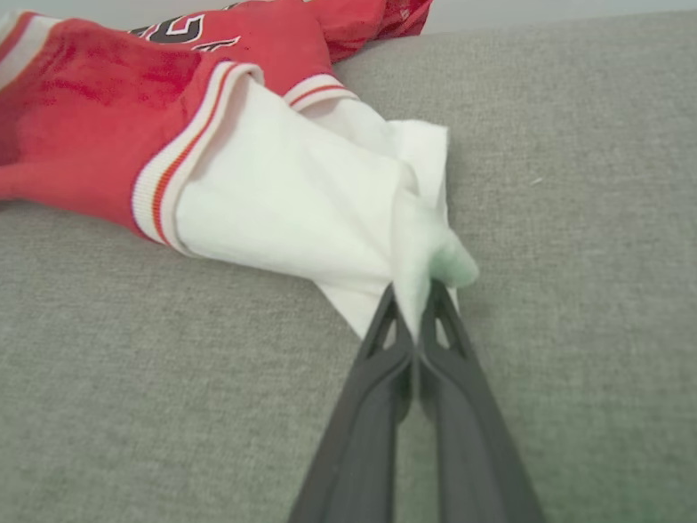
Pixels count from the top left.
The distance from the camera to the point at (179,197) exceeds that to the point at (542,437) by 1.6 inches.
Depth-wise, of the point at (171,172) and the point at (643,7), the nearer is the point at (171,172).
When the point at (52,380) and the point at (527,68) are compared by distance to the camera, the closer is the point at (52,380).
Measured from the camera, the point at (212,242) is 5.1 inches away.
